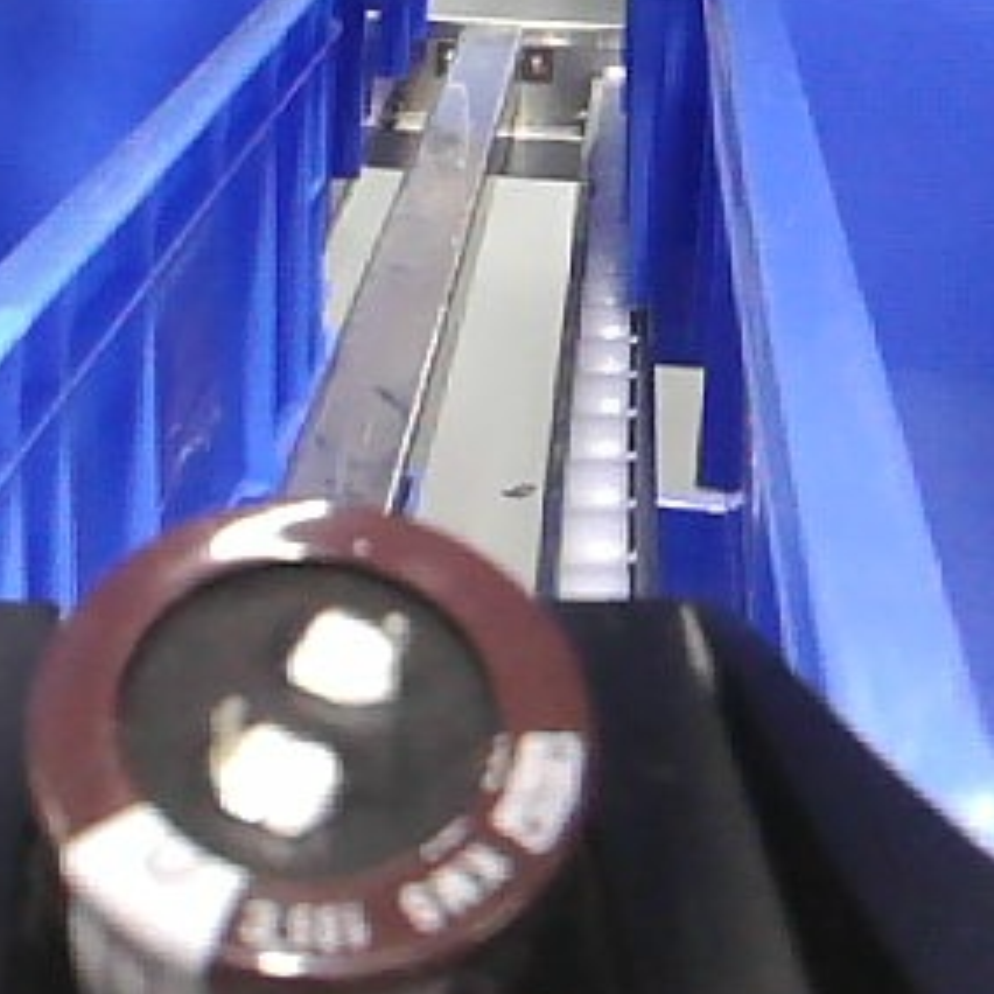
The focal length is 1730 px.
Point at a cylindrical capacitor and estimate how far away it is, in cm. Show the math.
Position in the image: (309, 729)
Edge pixels: (43, 825), (579, 825)
Apparent size = 579 − 43 = 536 px
Physical size ≈ 2.6 cm
Depth = focal length × physical size / apparent size = 1730 × 2.6 / 536 = 8.4 cm
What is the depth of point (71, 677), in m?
0.090
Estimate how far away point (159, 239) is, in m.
0.404
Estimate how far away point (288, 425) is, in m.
0.599
